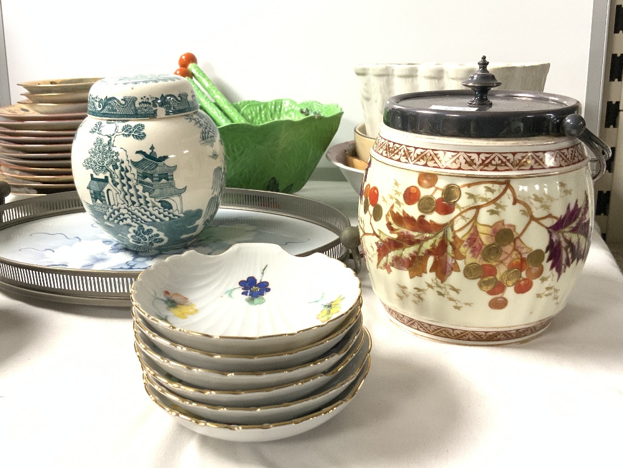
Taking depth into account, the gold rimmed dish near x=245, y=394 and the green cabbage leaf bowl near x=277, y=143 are 0.39 meters apart.
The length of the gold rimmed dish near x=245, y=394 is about 0.12 meters.
